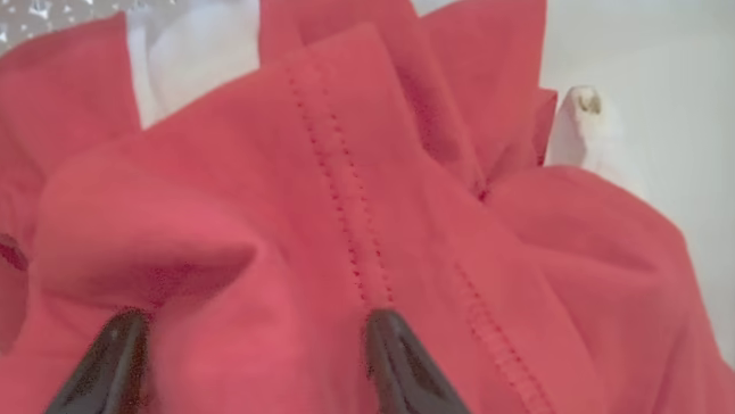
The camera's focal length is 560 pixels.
Prompt: What is the depth value of pixel (692, 14) in cm? No need to be exact. Leave out the unit.
Response: 29

Prompt: From the viewpoint of this shot, is pixel (726, 308) under 59 cm away? Write 1 for yes and 0 for no.
Response: 1

Prompt: What's the distance to pixel (676, 23) from the camera position in cm? No need to be exact. Leave out the unit.
Response: 29

Prompt: is pixel (716, 257) further away than 14 cm from cam
Write 1 for yes and 0 for no.
Response: 1

Prompt: Distance of pixel (726, 308) relative to pixel (692, 14) in cm? No need to be exact. Leave out the unit.
Response: 14

Prompt: How far apart, point to point, are pixel (716, 257) and pixel (676, 23) in cm? No need to be exact. Leave out the unit.
Response: 11

